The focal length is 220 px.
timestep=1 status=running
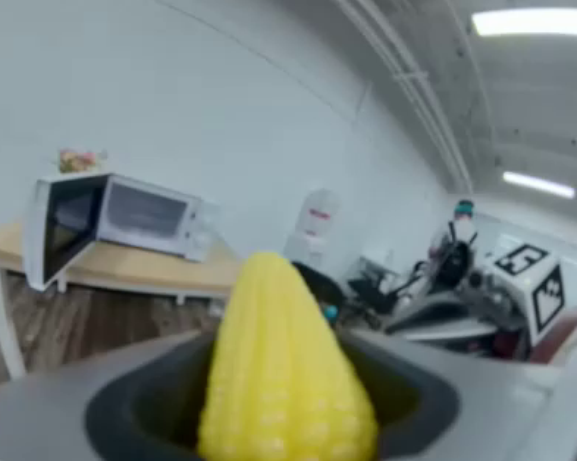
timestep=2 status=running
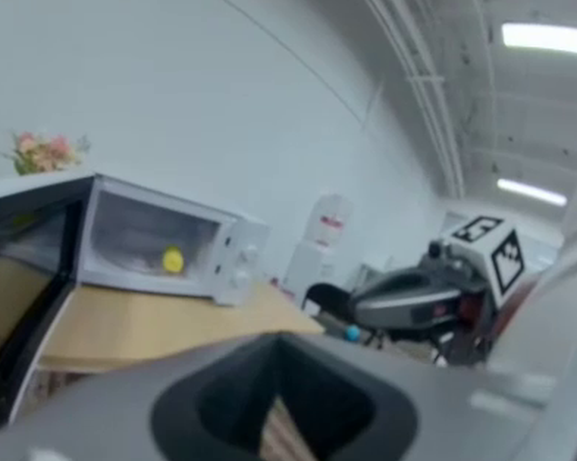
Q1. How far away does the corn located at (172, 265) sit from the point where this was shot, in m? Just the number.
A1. 0.48

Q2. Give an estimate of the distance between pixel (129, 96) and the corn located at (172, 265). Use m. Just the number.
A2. 0.96

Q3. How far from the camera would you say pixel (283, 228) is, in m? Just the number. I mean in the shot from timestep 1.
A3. 2.10

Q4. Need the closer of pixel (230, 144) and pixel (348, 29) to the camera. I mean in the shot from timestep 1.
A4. pixel (230, 144)

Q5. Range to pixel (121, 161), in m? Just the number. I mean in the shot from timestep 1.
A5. 1.15

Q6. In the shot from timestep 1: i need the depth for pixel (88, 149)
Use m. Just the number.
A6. 1.01

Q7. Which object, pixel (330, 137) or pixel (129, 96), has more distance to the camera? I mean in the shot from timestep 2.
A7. pixel (330, 137)

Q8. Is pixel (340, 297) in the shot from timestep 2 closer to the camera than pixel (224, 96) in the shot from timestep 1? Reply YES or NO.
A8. YES

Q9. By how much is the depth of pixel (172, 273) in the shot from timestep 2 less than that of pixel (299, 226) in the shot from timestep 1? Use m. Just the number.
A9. 1.64

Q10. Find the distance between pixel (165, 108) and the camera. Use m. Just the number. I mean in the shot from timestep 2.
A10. 0.96

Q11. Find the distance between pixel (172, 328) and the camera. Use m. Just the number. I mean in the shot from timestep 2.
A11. 0.40

